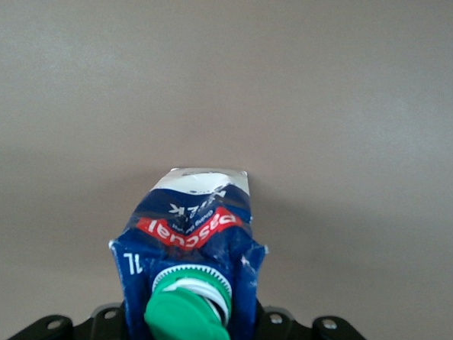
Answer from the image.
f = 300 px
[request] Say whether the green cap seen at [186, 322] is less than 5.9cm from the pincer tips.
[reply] No
